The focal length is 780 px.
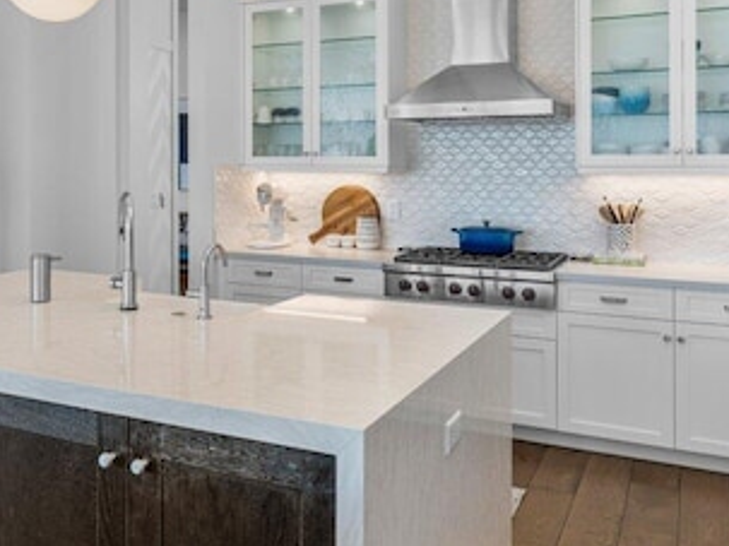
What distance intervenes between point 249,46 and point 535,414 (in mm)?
2649

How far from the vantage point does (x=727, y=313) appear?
3.59m

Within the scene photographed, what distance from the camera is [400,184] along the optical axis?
15.4ft

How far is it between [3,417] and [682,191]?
3.48 metres

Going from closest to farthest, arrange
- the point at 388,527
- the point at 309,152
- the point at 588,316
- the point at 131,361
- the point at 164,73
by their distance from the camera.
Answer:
1. the point at 388,527
2. the point at 131,361
3. the point at 588,316
4. the point at 309,152
5. the point at 164,73

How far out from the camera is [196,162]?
459cm

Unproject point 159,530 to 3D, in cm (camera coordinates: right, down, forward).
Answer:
(-44, 54, 168)

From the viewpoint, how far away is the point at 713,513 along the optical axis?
335 centimetres

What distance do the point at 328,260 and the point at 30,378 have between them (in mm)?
2621

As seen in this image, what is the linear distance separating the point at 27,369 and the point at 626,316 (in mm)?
2807

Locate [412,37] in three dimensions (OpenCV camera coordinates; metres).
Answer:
(0.29, -1.43, 4.58)

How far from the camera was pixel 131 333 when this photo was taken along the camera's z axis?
7.17 feet

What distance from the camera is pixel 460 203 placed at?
458 centimetres

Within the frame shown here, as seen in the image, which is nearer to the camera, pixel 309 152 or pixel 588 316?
pixel 588 316

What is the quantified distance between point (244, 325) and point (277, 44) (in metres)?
2.76

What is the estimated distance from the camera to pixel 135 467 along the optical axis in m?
1.65

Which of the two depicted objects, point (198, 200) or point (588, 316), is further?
point (198, 200)

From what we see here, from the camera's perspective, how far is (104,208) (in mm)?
5443

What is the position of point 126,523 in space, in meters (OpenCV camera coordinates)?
(-0.52, 0.53, 1.72)

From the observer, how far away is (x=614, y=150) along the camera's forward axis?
3929 millimetres

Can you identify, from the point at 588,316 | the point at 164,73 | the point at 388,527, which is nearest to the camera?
the point at 388,527

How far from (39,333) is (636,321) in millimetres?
2687

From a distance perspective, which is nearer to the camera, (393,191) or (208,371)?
(208,371)
